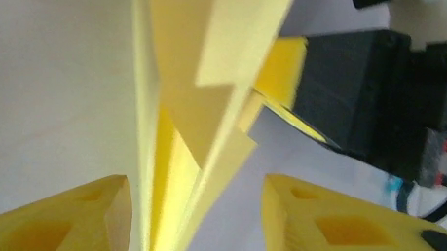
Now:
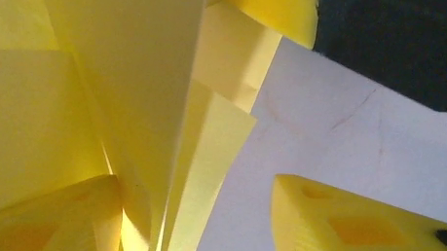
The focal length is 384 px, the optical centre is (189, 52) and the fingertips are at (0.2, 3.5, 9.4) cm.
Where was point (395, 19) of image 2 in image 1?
[329, 101]
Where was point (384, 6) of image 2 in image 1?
[325, 94]
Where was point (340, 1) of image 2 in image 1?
[306, 88]
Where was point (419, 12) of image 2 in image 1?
[339, 99]
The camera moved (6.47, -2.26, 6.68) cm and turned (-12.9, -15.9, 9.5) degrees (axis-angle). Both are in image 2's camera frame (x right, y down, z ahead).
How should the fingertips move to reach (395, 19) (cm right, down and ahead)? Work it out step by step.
Same point in image 1: (329, 101)
Lens distortion: small
Without the rotation = (329, 101) rotated by (12.9, 15.9, -9.5) degrees = (468, -23)
Disparity in x = 468 - 395 = 73 px
Pixels from centre = 468 - 189 = 279 px
Depth = (focal length * move right - pixels from centre * move ahead) / disparity = (384 * 6.47 - 279 * 6.68) / 73 = (2484.48 - 1863.72) / 73 = 620.76 / 73 = 8.5 cm
Right of the camera = (x - centre x) * depth / focal length = (395 - 189) * 8.5 / 384 = 4.6 cm
Down from the camera = (y - centre y) * depth / focal length = (19 - 52) * 8.5 / 384 = -0.7 cm
From the fingertips = (right, down, depth) - fingertips = (4.6, -0.7, 8.5) - (0.2, 3.5, 9.4) = (4.4, -4.2, -0.9) cm
Between the fingers? no
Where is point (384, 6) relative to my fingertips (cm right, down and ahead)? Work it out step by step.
Same point in image 1: (325, 94)
Lens distortion: small
Without the rotation = (325, 94) rotated by (12.9, 15.9, -9.5) degrees = (462, -30)
Disparity in x = 462 - 384 = 78 px
Pixels from centre = 462 - 189 = 273 px
Depth = (focal length * move right - pixels from centre * move ahead) / disparity = (384 * 6.47 - 273 * 6.68) / 78 = (2484.48 - 1823.64) / 78 = 660.84 / 78 = 8.5 cm
Right of the camera = (x - centre x) * depth / focal length = (384 - 189) * 8.5 / 384 = 4.3 cm
Down from the camera = (y - centre y) * depth / focal length = (6 - 52) * 8.5 / 384 = -1.0 cm
From the fingertips = (right, down, depth) - fingertips = (4.3, -1.0, 8.5) - (0.2, 3.5, 9.4) = (4.1, -4.5, -0.9) cm
Between the fingers? no
